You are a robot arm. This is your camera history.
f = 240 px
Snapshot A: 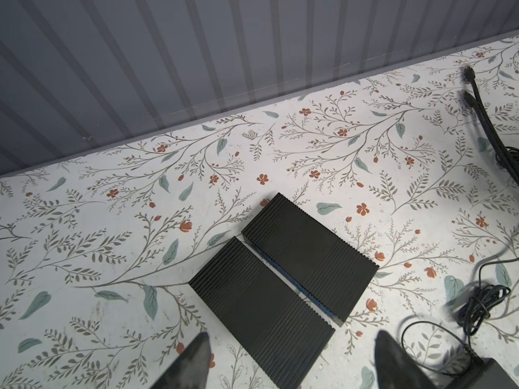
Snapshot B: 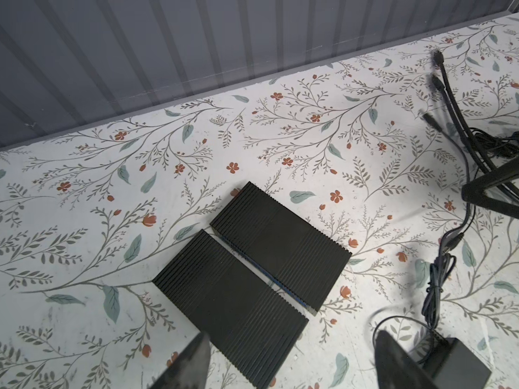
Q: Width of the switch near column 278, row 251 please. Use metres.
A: That'd be about 0.067 metres.
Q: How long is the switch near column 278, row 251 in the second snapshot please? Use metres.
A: around 0.137 metres
